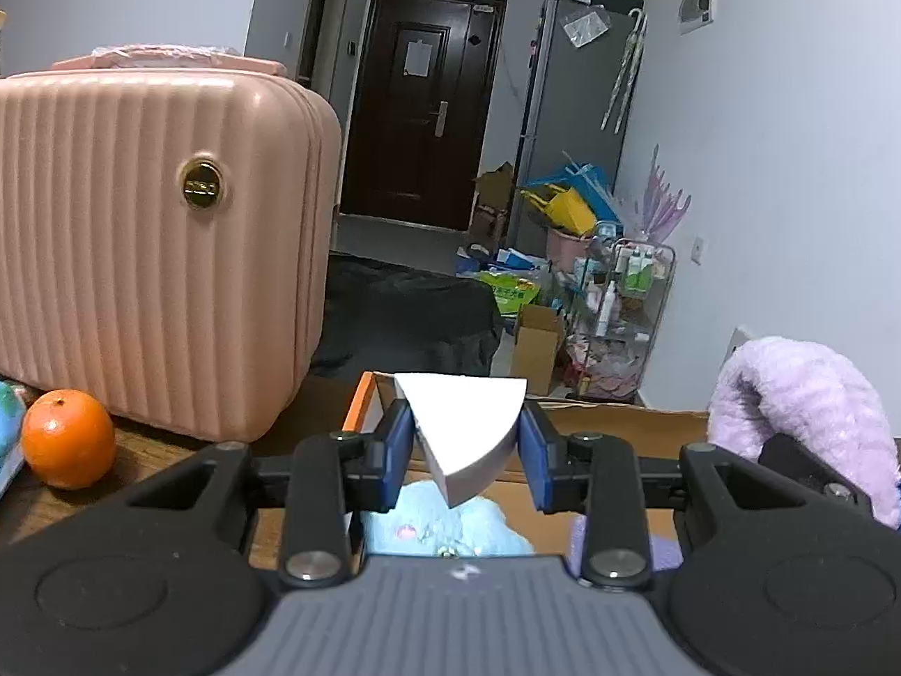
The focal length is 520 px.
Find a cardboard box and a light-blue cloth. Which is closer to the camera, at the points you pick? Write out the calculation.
Cardboard box: at (538, 325), depth ≈ 208.4 cm
Light-blue cloth: at (418, 526), depth ≈ 22.9 cm
Depths: 22.9 < 208.4
Answer: light-blue cloth
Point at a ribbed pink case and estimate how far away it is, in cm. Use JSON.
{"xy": [108, 287], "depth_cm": 26.2}
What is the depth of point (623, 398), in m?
2.004
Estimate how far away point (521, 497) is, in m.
0.327
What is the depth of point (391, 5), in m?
4.121
